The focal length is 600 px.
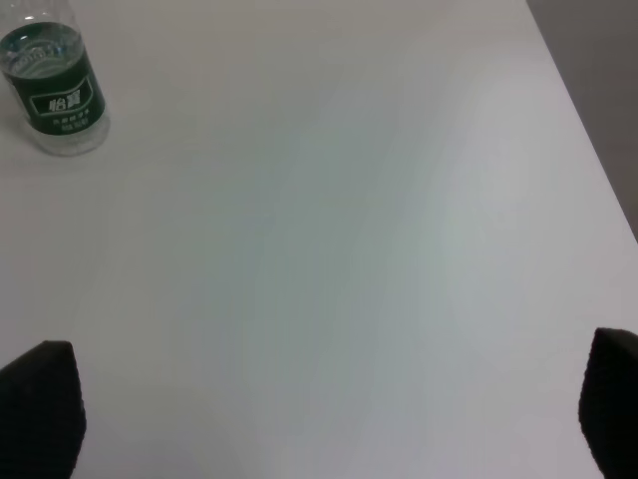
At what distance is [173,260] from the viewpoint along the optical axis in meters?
0.403

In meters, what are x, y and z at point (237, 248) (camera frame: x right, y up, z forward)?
(-0.054, -0.004, 0.410)

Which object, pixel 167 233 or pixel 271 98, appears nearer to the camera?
pixel 167 233

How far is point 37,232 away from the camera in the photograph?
41.6cm

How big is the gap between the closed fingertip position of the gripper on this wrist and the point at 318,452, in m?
0.226

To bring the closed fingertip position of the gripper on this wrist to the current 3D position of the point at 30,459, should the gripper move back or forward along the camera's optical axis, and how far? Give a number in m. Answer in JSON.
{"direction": "back", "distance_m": 0.021}

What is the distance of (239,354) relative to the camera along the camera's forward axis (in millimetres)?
363

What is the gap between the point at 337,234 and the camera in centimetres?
41.9

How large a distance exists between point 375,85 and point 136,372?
306 millimetres

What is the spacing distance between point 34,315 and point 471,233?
0.292 m

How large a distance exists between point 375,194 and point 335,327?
0.378ft

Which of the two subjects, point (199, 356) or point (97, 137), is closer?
point (199, 356)

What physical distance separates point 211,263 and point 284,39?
251mm

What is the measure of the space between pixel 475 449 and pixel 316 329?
0.371ft

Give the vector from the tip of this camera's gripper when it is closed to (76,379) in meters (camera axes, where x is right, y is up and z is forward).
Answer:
(-0.051, 0.004, -0.002)

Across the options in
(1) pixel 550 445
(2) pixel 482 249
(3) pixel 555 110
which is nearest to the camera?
(1) pixel 550 445

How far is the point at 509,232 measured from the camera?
0.422m

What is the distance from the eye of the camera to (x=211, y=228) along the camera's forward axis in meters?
0.420

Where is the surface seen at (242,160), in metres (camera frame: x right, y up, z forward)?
(-0.057, 0.064, 0.460)

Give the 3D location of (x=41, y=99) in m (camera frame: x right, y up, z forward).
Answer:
(-0.188, 0.098, 0.414)

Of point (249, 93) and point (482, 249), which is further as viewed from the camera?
point (249, 93)

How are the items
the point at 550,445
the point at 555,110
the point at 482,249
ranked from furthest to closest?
the point at 555,110 > the point at 482,249 > the point at 550,445

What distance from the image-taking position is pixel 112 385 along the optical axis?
0.351 meters

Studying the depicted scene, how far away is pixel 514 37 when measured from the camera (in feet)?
1.822

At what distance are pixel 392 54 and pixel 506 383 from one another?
31.4cm

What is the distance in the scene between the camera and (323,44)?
54.6cm

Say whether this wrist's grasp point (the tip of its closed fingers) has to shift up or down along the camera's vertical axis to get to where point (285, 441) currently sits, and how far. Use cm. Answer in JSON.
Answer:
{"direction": "down", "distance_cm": 7.9}
